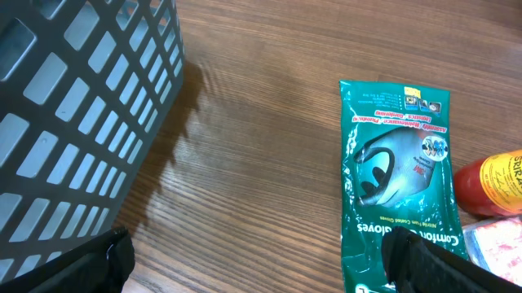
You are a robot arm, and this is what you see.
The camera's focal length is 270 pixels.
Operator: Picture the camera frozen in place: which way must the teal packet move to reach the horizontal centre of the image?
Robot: left
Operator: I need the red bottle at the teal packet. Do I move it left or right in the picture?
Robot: left
